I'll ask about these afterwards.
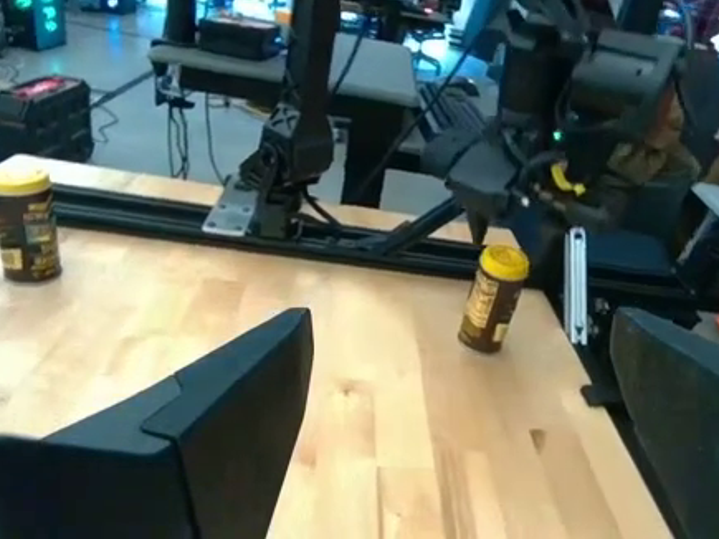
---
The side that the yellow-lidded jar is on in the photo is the right.
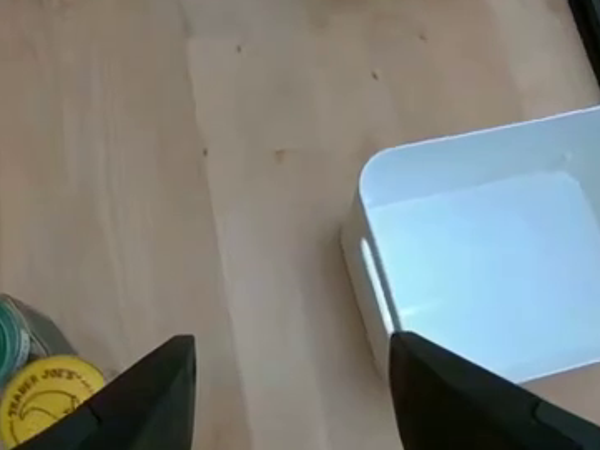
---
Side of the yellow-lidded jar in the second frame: left.
